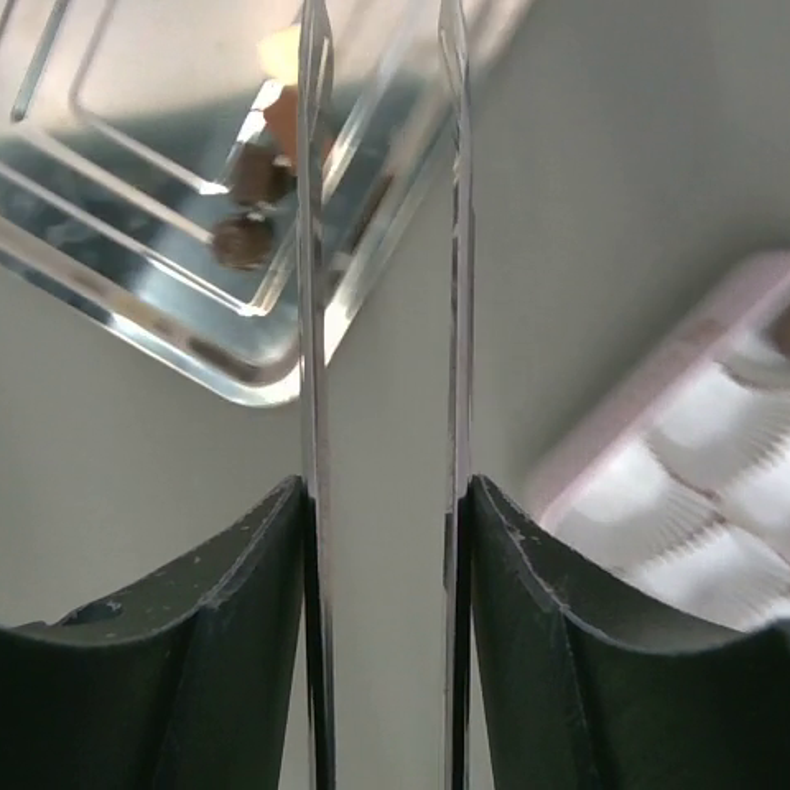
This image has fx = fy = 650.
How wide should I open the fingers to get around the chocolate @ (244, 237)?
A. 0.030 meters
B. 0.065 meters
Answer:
A. 0.030 meters
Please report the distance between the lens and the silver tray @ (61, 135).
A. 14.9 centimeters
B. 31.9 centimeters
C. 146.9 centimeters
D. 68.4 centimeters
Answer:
B. 31.9 centimeters
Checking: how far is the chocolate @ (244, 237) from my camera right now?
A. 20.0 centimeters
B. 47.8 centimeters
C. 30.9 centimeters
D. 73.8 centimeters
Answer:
C. 30.9 centimeters
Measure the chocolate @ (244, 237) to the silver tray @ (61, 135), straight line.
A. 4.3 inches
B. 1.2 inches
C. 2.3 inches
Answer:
A. 4.3 inches
